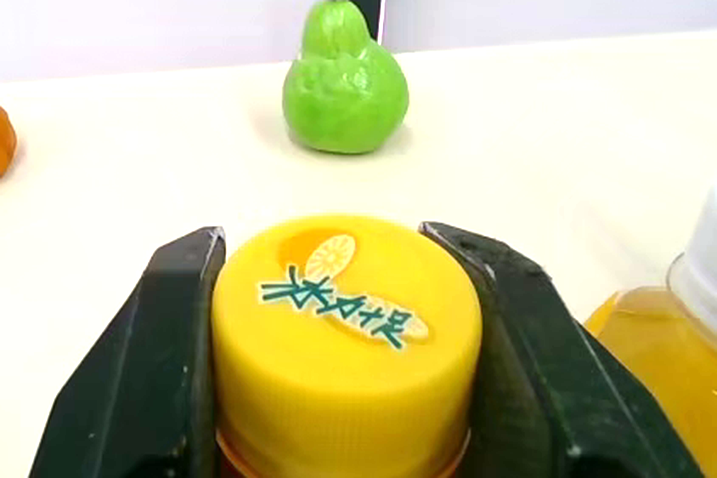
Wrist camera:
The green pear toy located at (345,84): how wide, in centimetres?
Around 7.1 cm
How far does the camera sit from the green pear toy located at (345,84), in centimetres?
Around 37.2 cm
